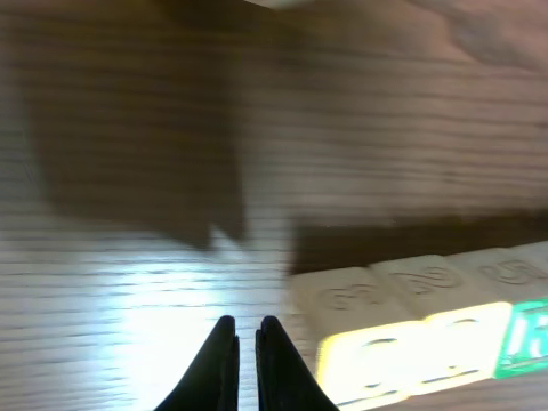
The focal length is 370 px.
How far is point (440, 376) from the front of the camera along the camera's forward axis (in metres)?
0.11

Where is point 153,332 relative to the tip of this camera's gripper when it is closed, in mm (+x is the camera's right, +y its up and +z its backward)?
(-30, -7, -21)

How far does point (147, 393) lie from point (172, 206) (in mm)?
68

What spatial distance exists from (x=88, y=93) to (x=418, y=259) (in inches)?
4.66

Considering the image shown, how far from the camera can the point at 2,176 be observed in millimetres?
87

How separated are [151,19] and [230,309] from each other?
8.7cm

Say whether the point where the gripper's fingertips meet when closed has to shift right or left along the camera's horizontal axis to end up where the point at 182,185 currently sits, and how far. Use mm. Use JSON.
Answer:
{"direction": "left", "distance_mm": 17}

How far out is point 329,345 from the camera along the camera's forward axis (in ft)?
0.32

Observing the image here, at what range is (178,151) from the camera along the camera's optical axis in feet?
0.32

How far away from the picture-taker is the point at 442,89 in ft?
0.39

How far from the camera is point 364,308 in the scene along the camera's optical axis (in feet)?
0.35

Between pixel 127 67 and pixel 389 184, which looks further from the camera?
pixel 389 184

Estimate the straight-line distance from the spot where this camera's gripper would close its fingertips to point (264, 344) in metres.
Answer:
0.02

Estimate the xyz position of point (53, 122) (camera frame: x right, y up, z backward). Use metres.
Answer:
(-0.054, 0.020, -0.087)

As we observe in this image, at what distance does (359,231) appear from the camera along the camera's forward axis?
12.7 centimetres

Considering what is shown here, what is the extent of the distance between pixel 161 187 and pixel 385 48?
0.244ft

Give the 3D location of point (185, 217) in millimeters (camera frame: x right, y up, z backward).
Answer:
(-26, -3, -106)

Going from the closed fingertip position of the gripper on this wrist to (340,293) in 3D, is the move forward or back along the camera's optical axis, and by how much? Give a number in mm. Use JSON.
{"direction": "forward", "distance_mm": 19}

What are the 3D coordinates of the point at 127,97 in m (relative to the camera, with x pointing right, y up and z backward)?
(-0.037, 0.027, -0.090)

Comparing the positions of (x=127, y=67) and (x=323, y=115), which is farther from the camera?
(x=323, y=115)

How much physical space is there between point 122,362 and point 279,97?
0.313 ft

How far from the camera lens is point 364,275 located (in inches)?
4.92

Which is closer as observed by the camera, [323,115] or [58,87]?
[58,87]

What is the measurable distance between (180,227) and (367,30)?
0.08 m

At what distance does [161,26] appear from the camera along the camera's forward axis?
0.09 meters
